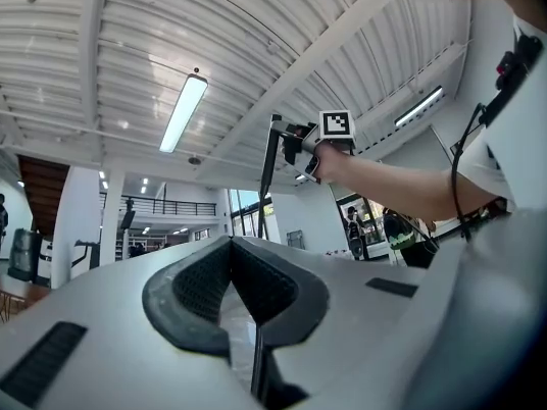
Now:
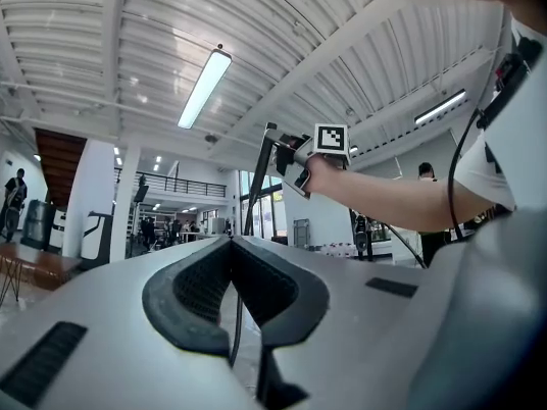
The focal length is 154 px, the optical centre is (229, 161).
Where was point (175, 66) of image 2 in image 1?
[153, 92]
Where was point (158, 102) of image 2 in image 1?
[139, 127]
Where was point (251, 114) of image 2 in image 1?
[233, 134]
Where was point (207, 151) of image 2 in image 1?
[193, 172]
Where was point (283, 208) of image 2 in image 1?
[275, 221]
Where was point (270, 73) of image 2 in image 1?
[248, 93]
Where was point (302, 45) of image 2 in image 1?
[277, 63]
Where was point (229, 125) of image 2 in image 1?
[212, 146]
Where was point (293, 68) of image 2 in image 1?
[270, 87]
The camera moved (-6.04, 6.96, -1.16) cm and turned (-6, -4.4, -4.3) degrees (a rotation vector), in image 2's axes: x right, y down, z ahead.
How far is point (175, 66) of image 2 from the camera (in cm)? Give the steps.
In image 1: (153, 92)
Lens distortion: too large to triangulate
Estimated depth: about 157.9 cm
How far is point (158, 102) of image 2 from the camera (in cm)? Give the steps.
In image 1: (139, 127)
Lens distortion: too large to triangulate
Estimated depth: about 208.6 cm
